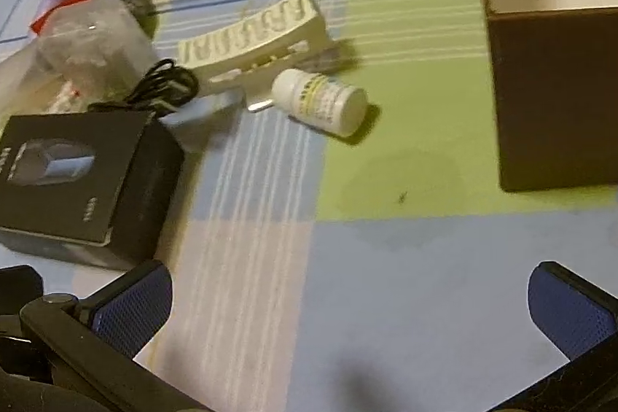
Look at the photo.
| the small white pill bottle width (real) (metres) | 0.027 |
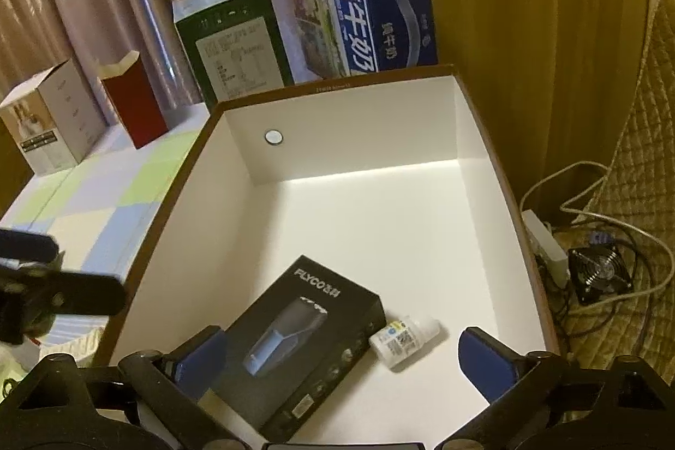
| the small white bottle width (real) (metres) | 0.027 |
